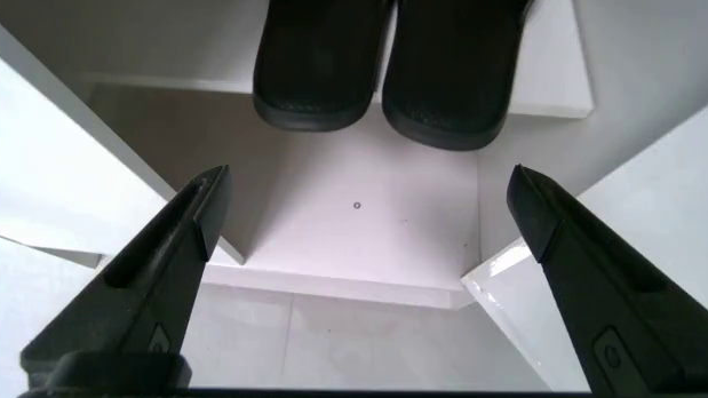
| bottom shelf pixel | (x=360, y=230) |
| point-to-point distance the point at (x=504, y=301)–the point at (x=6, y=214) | 399 mm. |
